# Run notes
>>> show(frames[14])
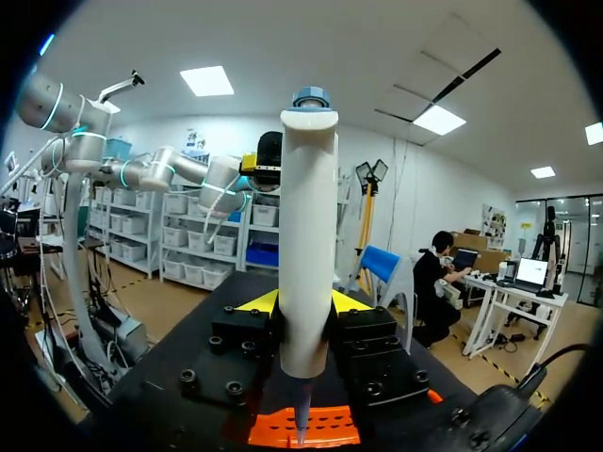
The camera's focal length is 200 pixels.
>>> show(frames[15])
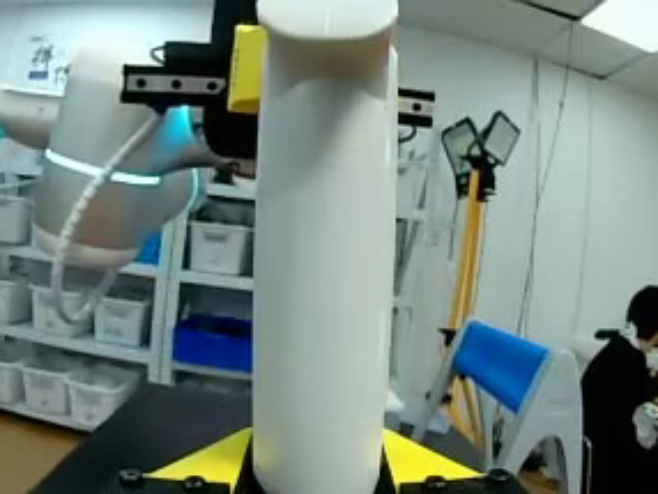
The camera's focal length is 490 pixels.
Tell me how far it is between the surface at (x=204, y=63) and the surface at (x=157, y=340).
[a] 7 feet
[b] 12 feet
a
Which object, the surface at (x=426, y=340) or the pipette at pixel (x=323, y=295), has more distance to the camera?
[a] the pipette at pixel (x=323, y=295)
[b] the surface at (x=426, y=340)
b
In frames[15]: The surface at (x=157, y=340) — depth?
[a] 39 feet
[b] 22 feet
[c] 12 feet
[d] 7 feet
d
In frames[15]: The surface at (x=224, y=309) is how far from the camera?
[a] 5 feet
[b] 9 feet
b
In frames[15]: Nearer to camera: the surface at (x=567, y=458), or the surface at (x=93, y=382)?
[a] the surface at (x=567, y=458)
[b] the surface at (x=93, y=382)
a
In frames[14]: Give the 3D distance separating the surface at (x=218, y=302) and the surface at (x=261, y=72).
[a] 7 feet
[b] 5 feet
a
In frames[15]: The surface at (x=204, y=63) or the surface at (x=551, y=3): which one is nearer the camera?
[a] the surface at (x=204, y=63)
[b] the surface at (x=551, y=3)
a
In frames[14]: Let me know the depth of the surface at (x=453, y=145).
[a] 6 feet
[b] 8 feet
b
